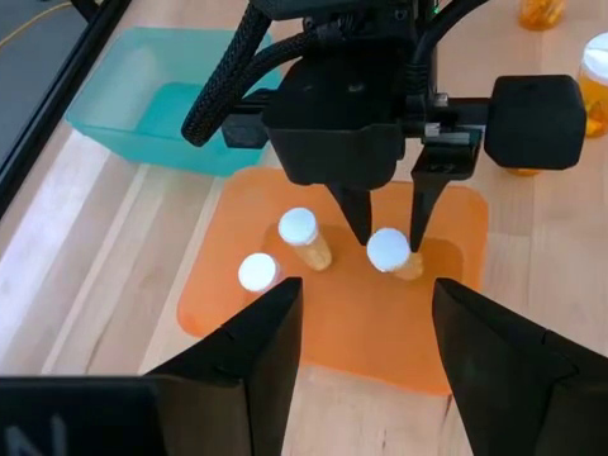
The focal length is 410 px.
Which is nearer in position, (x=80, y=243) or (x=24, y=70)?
(x=80, y=243)

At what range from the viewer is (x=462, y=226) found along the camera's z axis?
285mm

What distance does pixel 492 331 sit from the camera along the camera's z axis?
7.3 centimetres

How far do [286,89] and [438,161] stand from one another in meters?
0.09

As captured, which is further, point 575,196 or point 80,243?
point 80,243

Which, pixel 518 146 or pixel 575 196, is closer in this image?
pixel 518 146

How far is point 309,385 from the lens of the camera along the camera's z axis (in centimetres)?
29.7

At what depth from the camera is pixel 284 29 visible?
479 millimetres

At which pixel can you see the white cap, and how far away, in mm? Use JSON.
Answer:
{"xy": [388, 248], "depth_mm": 258}

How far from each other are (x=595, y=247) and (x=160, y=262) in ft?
1.17

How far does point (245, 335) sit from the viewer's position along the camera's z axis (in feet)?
0.24

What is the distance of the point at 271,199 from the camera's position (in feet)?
1.09

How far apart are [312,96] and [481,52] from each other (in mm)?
301

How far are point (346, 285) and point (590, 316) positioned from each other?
17.1 cm

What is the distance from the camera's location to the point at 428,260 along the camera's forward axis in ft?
1.02

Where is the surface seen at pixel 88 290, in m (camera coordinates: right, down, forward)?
(-0.200, 0.058, 0.392)

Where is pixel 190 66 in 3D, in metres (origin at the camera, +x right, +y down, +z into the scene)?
(-0.122, -0.174, 0.451)

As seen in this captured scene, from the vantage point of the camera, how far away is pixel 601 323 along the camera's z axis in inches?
10.22
